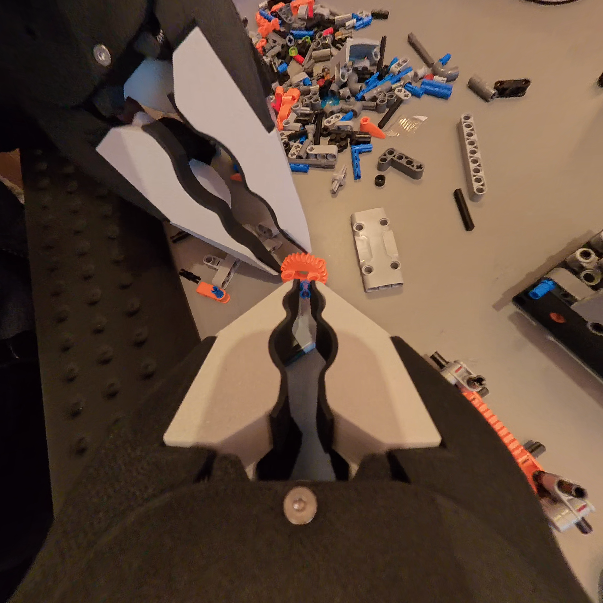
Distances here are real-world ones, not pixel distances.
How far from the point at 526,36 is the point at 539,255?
20.1cm

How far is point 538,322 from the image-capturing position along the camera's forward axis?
0.156m

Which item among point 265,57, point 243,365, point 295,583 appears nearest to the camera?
point 295,583

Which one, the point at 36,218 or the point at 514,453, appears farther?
the point at 36,218

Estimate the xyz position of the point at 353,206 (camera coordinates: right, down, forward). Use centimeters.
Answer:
(3.7, -6.8, 20.5)

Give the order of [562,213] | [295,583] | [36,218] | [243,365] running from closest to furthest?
[295,583]
[243,365]
[562,213]
[36,218]

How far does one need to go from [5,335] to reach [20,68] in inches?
7.27

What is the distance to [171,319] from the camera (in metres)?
0.181

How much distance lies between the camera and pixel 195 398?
0.072 meters

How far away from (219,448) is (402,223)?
7.04 inches

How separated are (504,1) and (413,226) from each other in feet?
0.786

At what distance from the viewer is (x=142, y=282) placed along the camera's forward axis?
0.622ft

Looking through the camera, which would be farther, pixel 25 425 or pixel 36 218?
pixel 36 218

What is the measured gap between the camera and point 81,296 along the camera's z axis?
192 millimetres

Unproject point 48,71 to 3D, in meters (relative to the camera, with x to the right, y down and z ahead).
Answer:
(-0.095, -0.086, 0.110)

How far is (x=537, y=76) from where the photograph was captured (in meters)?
0.217

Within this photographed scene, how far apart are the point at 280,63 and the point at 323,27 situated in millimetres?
60

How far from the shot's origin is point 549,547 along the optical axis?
1.83 inches

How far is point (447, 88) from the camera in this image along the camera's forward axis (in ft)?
0.727

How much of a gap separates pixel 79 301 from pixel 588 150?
0.351 meters

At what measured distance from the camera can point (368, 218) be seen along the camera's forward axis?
0.626 feet

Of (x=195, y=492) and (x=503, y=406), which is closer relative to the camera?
(x=195, y=492)

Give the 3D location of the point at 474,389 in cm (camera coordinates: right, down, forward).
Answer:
(7.9, 4.1, 12.9)
